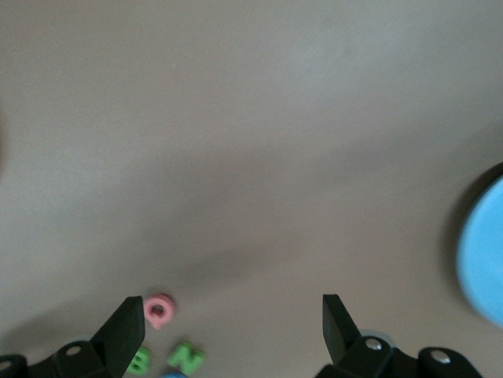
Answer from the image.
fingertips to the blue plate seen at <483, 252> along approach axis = 14.3 cm
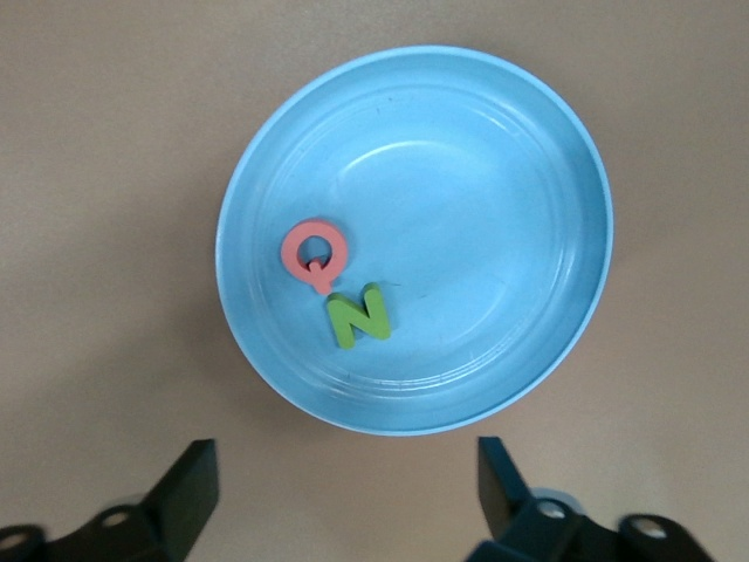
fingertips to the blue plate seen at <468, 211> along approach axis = 7.9 cm
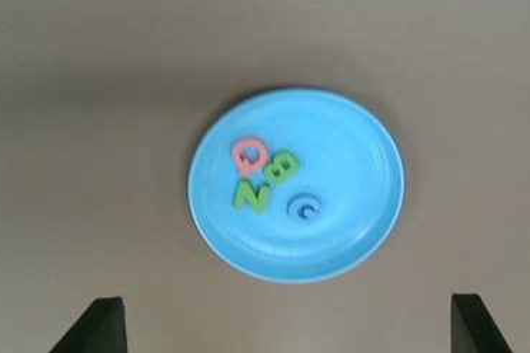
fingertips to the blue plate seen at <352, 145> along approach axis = 35.2 cm
